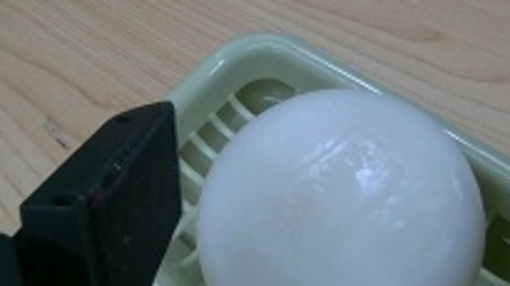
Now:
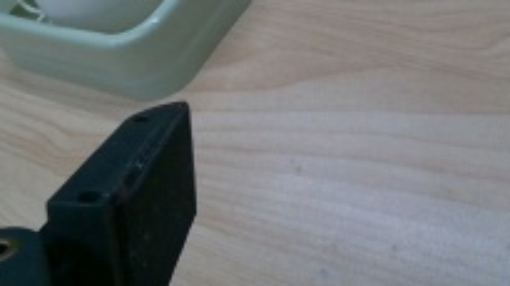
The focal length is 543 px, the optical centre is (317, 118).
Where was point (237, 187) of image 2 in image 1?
out of view
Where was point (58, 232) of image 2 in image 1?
on the gripper
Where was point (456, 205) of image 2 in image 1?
out of view
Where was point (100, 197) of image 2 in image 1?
on the gripper
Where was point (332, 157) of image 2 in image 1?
out of view
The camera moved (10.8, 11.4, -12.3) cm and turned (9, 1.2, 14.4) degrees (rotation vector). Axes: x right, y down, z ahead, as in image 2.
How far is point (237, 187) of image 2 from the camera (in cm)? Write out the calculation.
Same point in image 1: out of view, so can't triangulate
Depth ≈ 19.4 cm
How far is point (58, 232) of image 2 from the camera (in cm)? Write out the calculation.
Same point in image 1: it moves with the camera, so can't triangulate
Depth ≈ 6.8 cm
